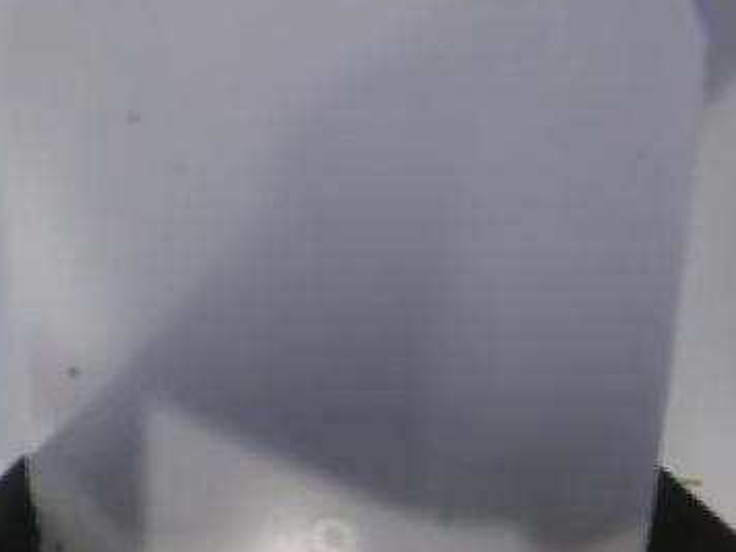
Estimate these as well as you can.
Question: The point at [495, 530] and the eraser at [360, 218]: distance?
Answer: I get 3.4 centimeters.

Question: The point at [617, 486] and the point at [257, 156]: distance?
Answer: I get 4.8 centimeters.

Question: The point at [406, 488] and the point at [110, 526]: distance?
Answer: I get 3.0 centimeters.

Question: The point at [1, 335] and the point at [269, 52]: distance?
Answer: I get 9.5 centimeters.

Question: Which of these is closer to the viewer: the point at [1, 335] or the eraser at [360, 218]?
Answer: The closer one is the eraser at [360, 218].

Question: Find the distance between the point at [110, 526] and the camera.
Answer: 10.0 centimeters or so.

